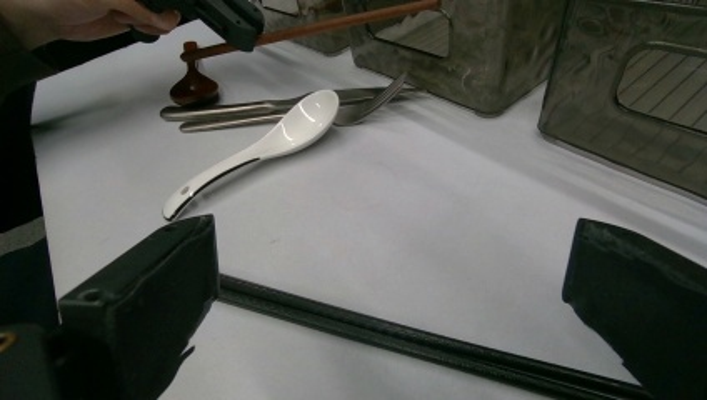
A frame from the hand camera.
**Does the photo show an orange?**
nope

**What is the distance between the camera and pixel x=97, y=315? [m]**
about 0.055 metres

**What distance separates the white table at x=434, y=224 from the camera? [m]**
about 0.182 metres

